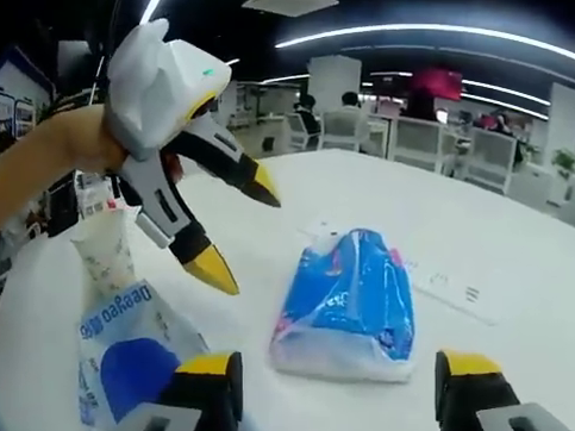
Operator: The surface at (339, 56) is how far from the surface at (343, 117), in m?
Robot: 2.09
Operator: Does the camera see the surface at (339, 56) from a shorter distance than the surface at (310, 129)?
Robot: No.
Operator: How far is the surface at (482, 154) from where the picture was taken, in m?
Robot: 1.82
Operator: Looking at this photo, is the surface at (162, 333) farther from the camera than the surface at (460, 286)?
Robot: No.
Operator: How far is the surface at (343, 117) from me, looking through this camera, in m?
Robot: 2.68
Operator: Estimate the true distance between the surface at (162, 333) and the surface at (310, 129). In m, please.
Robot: 3.17
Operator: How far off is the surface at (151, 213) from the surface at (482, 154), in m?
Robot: 2.61
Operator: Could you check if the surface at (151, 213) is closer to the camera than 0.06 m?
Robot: No.
